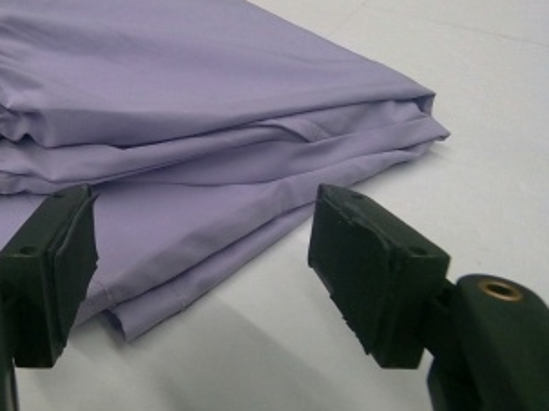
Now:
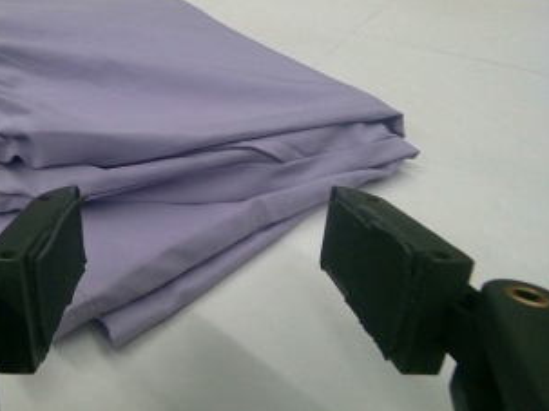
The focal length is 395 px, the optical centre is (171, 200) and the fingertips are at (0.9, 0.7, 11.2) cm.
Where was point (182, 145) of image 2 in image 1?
[205, 124]
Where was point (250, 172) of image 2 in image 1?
[275, 152]
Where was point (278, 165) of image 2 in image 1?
[304, 145]
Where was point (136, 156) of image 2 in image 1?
[156, 136]
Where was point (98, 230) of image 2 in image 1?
[115, 214]
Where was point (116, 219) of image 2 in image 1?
[134, 202]
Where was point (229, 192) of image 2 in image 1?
[252, 173]
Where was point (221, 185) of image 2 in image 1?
[244, 165]
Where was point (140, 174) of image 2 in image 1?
[159, 154]
